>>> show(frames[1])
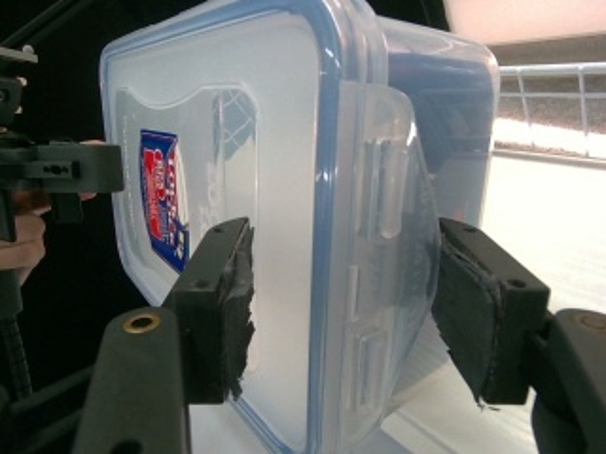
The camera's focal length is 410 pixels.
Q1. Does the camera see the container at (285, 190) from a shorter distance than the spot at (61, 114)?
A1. Yes

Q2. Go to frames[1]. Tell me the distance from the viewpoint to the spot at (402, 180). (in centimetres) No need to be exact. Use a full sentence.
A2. By my estimate, the spot at (402, 180) is 8 centimetres from the camera.

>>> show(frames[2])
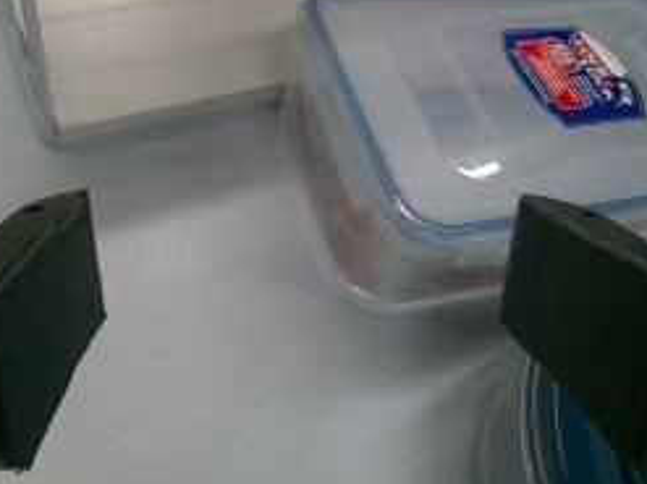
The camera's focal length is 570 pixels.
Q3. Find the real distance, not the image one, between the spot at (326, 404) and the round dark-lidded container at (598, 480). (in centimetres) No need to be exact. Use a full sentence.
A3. The 3D distance between the spot at (326, 404) and the round dark-lidded container at (598, 480) comes to 9 centimetres.

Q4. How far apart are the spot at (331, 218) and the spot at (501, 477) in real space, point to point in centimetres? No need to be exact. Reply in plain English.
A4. Straight-line distance, the spot at (331, 218) to the spot at (501, 477): 11 centimetres.

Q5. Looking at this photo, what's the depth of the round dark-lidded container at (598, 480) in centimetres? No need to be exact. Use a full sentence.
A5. From the viewpoint of this photo, the round dark-lidded container at (598, 480) is 15 centimetres away.

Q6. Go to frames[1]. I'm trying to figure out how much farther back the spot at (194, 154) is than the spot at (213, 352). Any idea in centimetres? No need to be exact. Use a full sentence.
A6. The depth of the spot at (194, 154) minus the depth of the spot at (213, 352) comes out to 8 centimetres.

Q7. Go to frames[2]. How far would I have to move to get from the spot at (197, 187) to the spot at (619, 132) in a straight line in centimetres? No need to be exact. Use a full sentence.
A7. The real-world distance between the spot at (197, 187) and the spot at (619, 132) is approximately 16 centimetres.

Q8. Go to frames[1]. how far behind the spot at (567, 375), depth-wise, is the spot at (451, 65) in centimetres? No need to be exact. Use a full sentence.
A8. Taking the spot at (567, 375) as the reference, the spot at (451, 65) is farther away by 4 centimetres.

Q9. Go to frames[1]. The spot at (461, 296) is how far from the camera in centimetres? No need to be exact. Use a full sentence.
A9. The camera sees the spot at (461, 296) at a depth of 9 centimetres.

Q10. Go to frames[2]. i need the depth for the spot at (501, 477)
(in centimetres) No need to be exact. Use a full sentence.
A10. The spot at (501, 477) is at a depth of 19 centimetres.

